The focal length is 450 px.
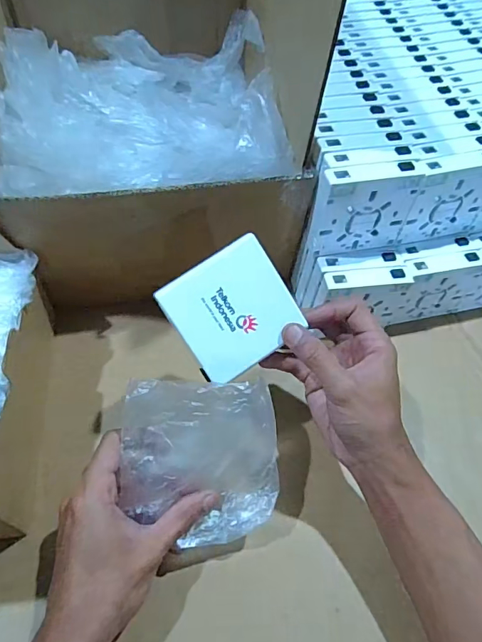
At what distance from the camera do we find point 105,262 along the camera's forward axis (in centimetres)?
43.0

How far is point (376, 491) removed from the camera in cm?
33.0

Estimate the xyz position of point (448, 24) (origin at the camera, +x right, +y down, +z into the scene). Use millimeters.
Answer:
(253, -363, 539)

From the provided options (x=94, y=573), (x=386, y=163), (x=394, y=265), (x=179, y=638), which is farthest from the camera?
(x=394, y=265)

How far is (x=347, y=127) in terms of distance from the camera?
0.406 m

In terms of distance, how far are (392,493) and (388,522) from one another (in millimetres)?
23

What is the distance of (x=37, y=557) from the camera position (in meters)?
0.348

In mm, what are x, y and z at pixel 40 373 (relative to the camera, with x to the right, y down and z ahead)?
(-195, 51, 437)

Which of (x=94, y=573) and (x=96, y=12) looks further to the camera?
(x=96, y=12)

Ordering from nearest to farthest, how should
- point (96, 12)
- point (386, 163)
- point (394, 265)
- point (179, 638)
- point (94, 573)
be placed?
point (94, 573) < point (179, 638) < point (386, 163) < point (394, 265) < point (96, 12)

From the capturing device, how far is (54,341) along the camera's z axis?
45.9 cm

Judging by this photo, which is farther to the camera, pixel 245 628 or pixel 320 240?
pixel 320 240

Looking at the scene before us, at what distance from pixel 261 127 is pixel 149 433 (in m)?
0.288

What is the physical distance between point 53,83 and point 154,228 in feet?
0.551

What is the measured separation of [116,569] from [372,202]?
0.342m

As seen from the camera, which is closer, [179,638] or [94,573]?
[94,573]

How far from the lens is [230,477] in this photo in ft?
1.158

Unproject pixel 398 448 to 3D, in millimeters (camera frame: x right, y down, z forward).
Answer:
(112, 91, 323)

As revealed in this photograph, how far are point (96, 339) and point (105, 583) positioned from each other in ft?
0.785

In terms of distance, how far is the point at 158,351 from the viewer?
0.456 metres

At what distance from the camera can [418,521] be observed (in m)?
0.311

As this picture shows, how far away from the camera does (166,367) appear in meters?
0.453

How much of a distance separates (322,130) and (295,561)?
0.367 m
